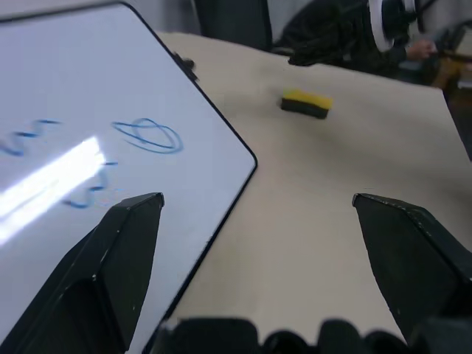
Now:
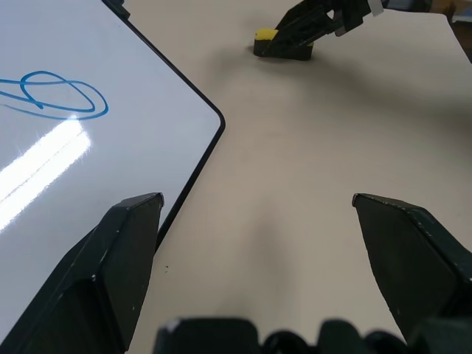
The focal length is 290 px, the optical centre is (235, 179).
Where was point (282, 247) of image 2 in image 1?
[296, 256]
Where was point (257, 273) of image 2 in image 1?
[276, 272]
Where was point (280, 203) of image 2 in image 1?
[296, 225]
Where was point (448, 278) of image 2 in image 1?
on the gripper
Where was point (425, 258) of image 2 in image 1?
on the gripper
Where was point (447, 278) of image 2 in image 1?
on the gripper
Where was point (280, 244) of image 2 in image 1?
[295, 254]
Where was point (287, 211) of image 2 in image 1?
[301, 232]
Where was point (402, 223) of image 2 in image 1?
on the gripper
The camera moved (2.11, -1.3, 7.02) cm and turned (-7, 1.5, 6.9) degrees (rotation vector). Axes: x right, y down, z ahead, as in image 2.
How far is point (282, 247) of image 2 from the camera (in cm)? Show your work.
In image 1: (296, 256)
Lens distortion: small
Without the rotation = (296, 256) rotated by (7, -1.5, -6.9) degrees = (293, 212)
Parallax in y = 212 − 247 = -35 px
Pixels from centre = 212 − 179 = 33 px
Depth = (focal length × move down − pixels from centre × move ahead) / parallax = (290 × (-1.3) − 33 × 7.02) / (-35) = (-377 − 231.66) / (-35) = -608.66 / (-35) = 17.4 cm
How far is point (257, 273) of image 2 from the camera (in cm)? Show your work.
In image 1: (276, 272)
Lens distortion: small
Without the rotation = (276, 272) rotated by (7, -1.5, -6.9) degrees = (276, 229)
Parallax in y = 229 − 273 = -44 px
Pixels from centre = 229 − 179 = 50 px
Depth = (focal length × move down − pixels from centre × move ahead) / parallax = (290 × (-1.3) − 50 × 7.02) / (-44) = (-377 − 351) / (-44) = -728 / (-44) = 16.5 cm
